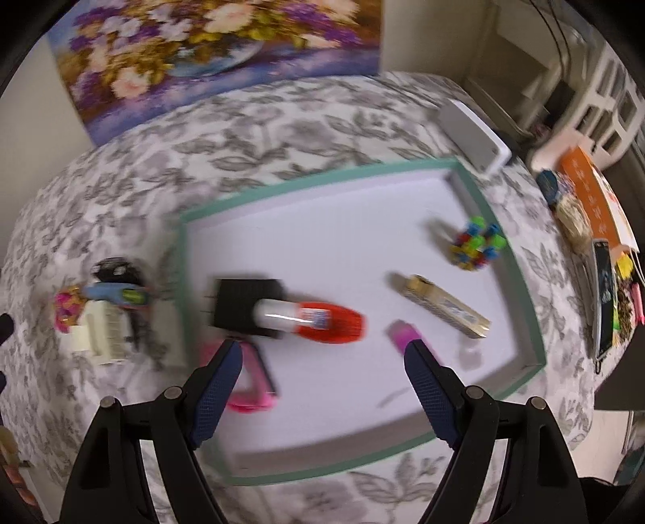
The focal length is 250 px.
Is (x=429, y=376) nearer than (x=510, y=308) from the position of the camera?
Yes

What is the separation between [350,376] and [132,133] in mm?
525

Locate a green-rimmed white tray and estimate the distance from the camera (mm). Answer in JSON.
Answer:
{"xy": [524, 290], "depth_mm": 176}

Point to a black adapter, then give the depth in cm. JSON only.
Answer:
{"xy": [238, 308], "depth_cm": 17.0}

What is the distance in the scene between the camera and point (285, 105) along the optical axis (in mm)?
290

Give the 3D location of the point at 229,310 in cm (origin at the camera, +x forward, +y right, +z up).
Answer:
(17.0, -6.7, -2.4)

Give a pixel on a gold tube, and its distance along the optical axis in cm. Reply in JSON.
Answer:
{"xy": [443, 306], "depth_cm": 17.6}

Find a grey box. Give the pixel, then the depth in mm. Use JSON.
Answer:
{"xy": [474, 134], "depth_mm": 233}

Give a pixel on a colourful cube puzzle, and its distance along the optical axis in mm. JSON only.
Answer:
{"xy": [477, 244], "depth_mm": 173}

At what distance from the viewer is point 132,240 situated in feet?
0.741

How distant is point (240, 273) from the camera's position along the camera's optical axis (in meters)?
0.209

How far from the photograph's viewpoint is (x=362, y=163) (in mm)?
252

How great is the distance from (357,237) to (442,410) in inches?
6.72

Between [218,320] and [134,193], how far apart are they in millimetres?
238

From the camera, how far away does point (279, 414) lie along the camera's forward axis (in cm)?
17.1

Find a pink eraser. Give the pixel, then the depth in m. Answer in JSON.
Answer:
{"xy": [405, 334], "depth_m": 0.186}

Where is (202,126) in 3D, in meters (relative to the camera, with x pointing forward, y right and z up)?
(0.284, -0.175, 0.222)

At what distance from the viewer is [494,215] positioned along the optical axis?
7.72 inches

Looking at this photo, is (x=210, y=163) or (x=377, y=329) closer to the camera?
(x=377, y=329)

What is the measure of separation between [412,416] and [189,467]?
0.178 m

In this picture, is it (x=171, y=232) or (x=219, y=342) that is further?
(x=171, y=232)

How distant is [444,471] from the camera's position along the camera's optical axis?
0.488ft

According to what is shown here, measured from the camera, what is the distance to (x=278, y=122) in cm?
27.7
